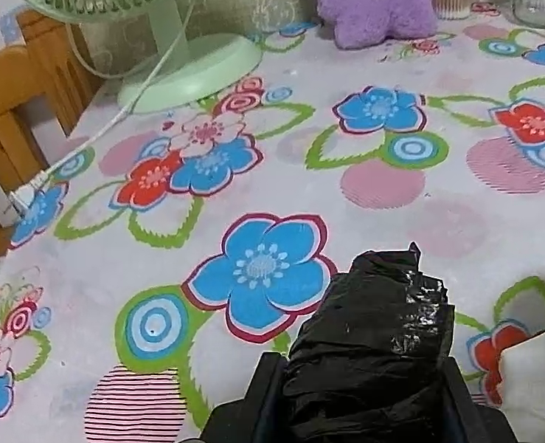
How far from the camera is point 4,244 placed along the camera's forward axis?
731 mm

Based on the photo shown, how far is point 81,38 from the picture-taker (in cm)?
56.3

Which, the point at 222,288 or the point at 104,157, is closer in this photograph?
the point at 222,288

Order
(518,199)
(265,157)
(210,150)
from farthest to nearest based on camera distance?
(210,150) → (265,157) → (518,199)

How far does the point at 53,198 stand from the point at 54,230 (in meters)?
0.052

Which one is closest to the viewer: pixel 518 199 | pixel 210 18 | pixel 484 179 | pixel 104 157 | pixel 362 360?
pixel 362 360

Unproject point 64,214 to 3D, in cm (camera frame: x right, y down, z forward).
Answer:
(-17.3, -0.8, 34.8)

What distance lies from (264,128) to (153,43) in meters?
0.317

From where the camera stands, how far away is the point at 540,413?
10.2cm

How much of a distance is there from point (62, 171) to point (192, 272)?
231 millimetres

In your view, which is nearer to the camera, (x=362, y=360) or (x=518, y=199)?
(x=362, y=360)

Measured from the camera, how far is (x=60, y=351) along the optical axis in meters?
0.240

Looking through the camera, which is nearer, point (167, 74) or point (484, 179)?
point (484, 179)

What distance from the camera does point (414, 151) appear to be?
11.88 inches

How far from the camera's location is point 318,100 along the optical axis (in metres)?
0.389

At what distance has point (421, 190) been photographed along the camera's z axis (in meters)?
0.269

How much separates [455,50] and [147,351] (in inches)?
15.90

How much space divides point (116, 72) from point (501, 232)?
1.847 ft

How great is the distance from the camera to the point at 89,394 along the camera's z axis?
0.213 meters

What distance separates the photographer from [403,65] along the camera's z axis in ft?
1.357

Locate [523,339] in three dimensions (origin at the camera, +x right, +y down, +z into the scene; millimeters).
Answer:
(112, 53, 177)

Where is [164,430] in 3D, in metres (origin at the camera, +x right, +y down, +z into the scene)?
(-0.053, 0.094, 0.190)

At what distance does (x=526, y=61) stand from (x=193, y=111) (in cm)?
33.4
